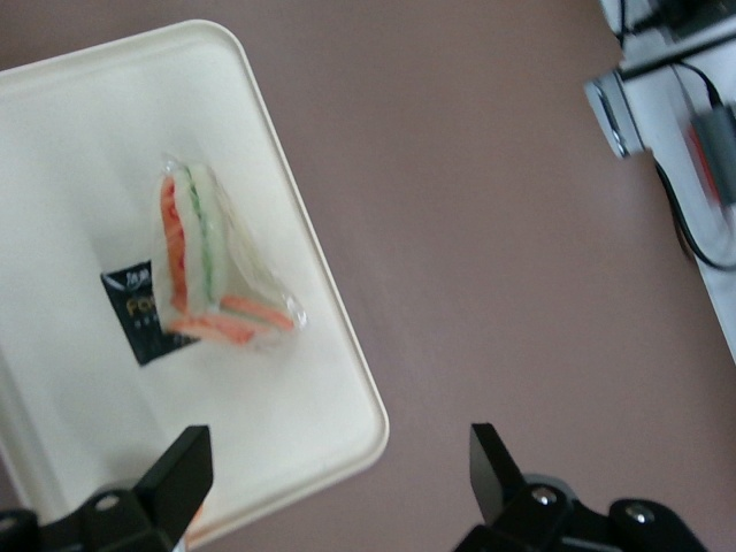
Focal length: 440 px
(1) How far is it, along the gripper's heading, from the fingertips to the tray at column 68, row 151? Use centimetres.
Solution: 19 cm
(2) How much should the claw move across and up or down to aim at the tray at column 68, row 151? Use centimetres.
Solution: left by 22 cm / up by 12 cm
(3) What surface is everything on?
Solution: A plain brownish surface
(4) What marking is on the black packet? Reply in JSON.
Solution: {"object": "black packet", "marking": "light-coloured printed lettering"}
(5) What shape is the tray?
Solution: It looks rectangular with rounded corners.
